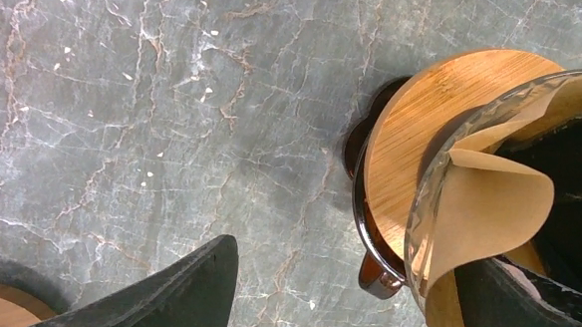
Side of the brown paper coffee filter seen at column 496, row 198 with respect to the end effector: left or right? right
